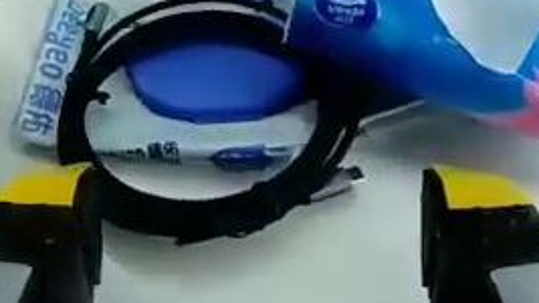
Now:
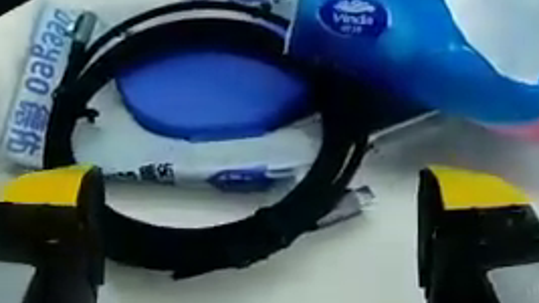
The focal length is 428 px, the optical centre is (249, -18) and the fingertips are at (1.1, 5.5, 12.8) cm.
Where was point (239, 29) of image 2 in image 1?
[242, 22]
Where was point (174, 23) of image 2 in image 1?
[181, 15]
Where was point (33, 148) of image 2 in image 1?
[46, 128]
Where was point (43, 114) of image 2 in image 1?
[56, 97]
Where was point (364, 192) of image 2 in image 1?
[354, 172]
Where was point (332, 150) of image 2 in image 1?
[324, 133]
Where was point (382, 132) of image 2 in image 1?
[372, 118]
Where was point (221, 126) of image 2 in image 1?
[223, 109]
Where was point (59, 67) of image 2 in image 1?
[73, 54]
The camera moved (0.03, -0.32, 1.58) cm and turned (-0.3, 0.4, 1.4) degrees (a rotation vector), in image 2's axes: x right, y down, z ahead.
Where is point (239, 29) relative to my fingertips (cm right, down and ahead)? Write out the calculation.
Same point in image 1: (242, 22)
Lens distortion: small
Corrected for the turn = (242, 22) rotated by (0.3, -0.4, -1.4) degrees = (240, 20)
Shift in y = 20 - 29 = -9 px, too small to triangulate
Estimated depth ≈ 20.4 cm
Right of the camera = (x - centre x) * depth / focal length = (239 - 249) * 20.4 / 428 = -0.5 cm
Down from the camera = (y - centre y) * depth / focal length = (29 - (-18)) * 20.4 / 428 = 2.2 cm
Offset = (right, down, depth) - fingertips = (-0.5, 2.2, 20.4) - (1.1, 5.5, 12.8) = (-1.6, -3.3, 7.6) cm
If I closed now, would that point be between the fingertips? no
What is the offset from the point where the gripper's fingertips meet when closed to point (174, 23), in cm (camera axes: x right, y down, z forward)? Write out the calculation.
Same point in image 1: (181, 15)
Lens distortion: too large to triangulate
Estimated depth ≈ 20.9 cm
Right of the camera = (x - centre x) * depth / focal length = (174 - 249) * 20.9 / 428 = -3.7 cm
Down from the camera = (y - centre y) * depth / focal length = (23 - (-18)) * 20.9 / 428 = 2.0 cm
Offset = (right, down, depth) - fingertips = (-3.7, 2.0, 20.9) - (1.1, 5.5, 12.8) = (-4.8, -3.5, 8.1) cm
If I closed now, would that point be between the fingertips? no
